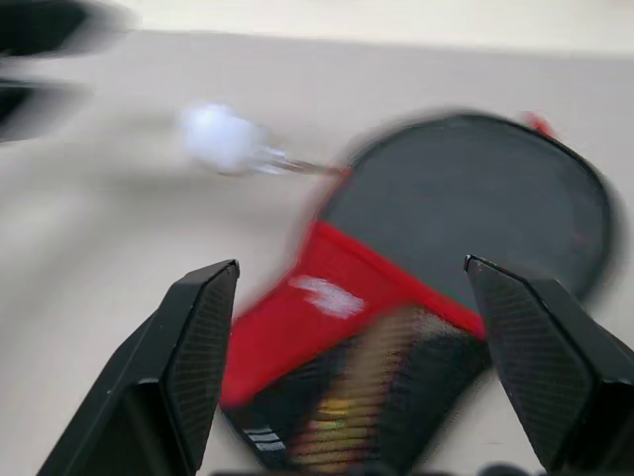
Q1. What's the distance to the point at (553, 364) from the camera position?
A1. About 6.8 centimetres.

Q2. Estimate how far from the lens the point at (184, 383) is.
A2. About 6.6 centimetres from the camera.

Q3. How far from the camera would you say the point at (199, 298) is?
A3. It's about 7.5 centimetres away.

